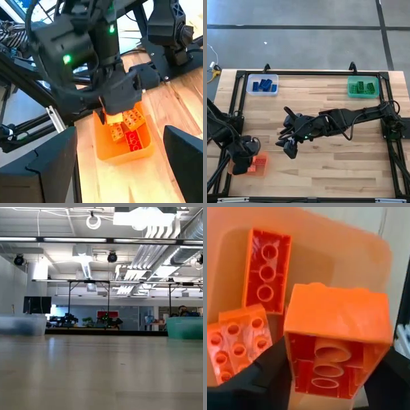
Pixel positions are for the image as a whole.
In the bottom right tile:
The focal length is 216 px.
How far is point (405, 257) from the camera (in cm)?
25.5
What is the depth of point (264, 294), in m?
0.171
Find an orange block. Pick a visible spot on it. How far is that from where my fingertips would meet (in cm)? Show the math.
Where the fingertips would meet: pixel (326, 346), depth ≈ 11.0 cm
Orange block: pixel (338, 320), depth ≈ 6.6 cm
Forward = object depth − fingertip depth = 6.6 − 11.0 = -4.4 cm
Right of the fingertips ≈ 0.0 cm
Down from the fingertips ≈ -1.5 cm
Distance = √(forward² + right² + down²) = √((-4.4)² + 0.0² + (-1.5)²) = 4.6 cm
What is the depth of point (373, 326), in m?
0.065
